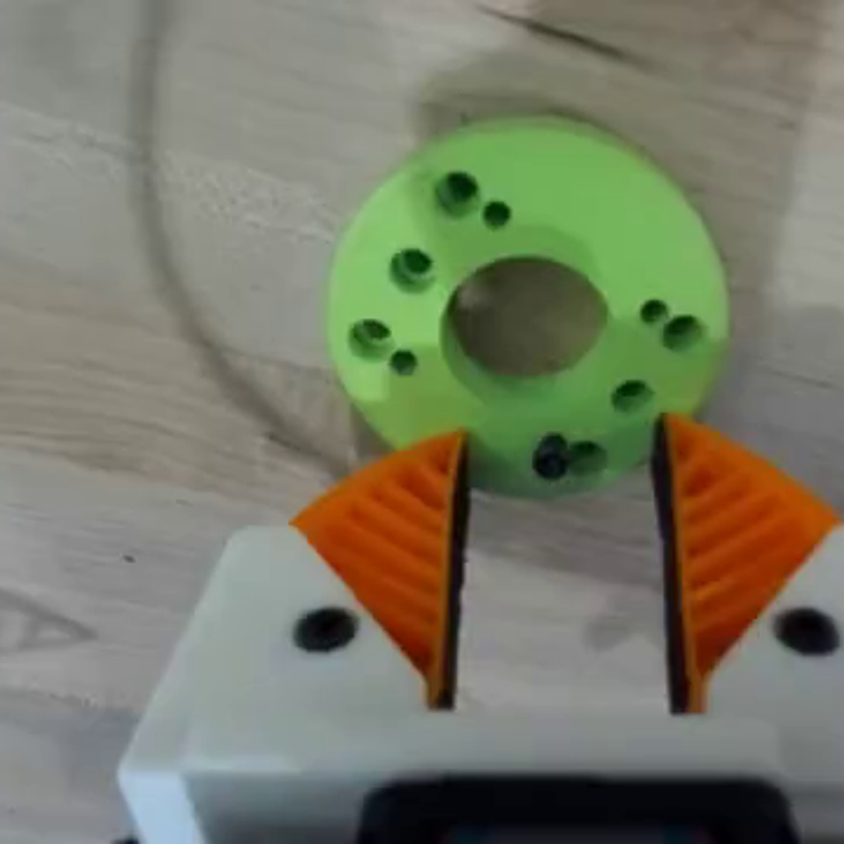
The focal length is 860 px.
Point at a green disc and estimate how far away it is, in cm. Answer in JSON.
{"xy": [523, 188], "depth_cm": 19.1}
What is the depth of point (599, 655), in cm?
26.4
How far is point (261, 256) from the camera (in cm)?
20.4
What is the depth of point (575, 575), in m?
0.25
